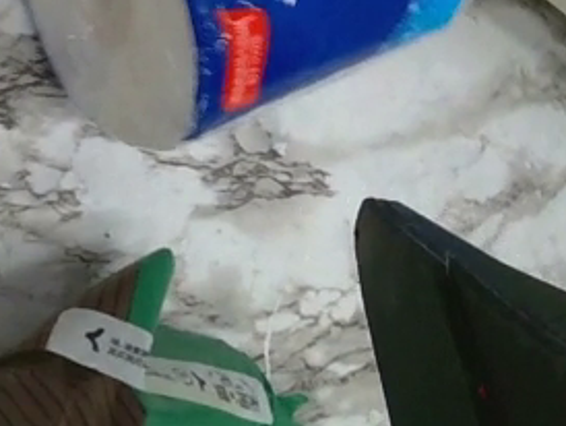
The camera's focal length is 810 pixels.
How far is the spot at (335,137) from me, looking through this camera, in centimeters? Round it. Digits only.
36
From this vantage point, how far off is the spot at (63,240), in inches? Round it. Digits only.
11
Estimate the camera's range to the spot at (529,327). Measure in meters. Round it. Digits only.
0.09
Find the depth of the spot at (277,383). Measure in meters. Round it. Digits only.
0.36
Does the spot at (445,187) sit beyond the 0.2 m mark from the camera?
yes
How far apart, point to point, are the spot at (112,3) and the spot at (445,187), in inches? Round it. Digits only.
10
